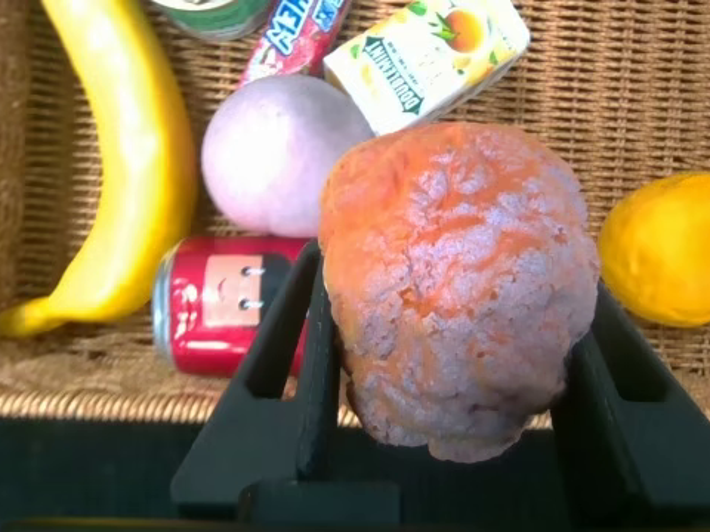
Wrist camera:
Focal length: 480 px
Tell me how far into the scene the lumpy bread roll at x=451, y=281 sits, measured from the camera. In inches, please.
Around 3.3 inches.
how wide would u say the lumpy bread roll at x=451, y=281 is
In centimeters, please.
I'd put it at 5.3 centimeters.
